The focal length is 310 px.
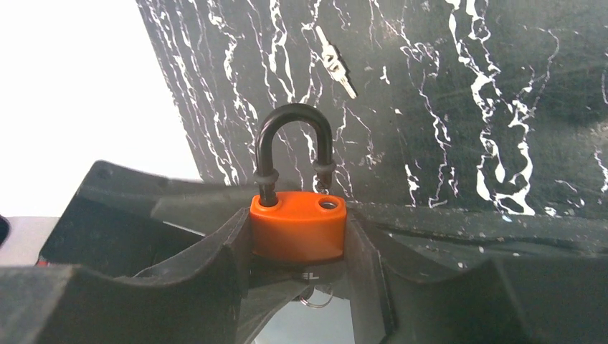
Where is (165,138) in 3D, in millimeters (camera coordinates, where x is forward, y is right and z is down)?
(688, -309, -81)

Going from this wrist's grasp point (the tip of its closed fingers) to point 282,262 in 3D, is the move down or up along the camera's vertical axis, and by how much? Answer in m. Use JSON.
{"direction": "down", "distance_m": 0.019}

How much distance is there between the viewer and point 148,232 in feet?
0.569

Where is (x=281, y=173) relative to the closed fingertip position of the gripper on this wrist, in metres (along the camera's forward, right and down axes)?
(0.308, -0.032, -0.022)

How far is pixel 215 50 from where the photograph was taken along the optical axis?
46.6cm

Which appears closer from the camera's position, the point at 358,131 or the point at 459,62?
the point at 459,62

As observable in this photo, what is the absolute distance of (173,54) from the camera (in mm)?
570

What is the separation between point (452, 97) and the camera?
248mm

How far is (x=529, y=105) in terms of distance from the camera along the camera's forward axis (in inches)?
8.41

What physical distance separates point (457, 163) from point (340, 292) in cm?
27.1

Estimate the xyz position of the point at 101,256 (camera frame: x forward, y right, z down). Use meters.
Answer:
(0.164, -0.108, 0.043)

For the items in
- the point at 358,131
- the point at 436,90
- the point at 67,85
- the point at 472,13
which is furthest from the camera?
the point at 67,85

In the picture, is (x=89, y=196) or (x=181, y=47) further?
(x=181, y=47)

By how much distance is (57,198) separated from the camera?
0.568 m

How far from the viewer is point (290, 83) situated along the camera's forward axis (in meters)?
0.376

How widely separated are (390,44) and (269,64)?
0.567ft

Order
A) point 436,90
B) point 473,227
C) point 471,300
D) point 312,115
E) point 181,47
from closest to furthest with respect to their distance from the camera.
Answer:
point 471,300, point 312,115, point 436,90, point 473,227, point 181,47

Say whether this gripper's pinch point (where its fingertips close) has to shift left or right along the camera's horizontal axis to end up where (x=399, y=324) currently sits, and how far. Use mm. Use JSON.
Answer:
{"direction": "right", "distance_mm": 22}

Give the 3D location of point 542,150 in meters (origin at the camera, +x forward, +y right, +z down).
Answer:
(0.218, 0.168, -0.017)

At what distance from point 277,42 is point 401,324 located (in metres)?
0.361

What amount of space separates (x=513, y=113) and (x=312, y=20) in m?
0.207

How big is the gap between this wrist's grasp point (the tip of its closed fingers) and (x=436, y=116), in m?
0.176

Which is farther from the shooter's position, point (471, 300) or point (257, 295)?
point (257, 295)

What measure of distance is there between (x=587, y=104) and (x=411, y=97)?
0.118m

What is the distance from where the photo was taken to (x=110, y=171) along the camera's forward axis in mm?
177

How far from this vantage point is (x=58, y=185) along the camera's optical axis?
0.569m

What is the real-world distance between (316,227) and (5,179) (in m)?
0.646
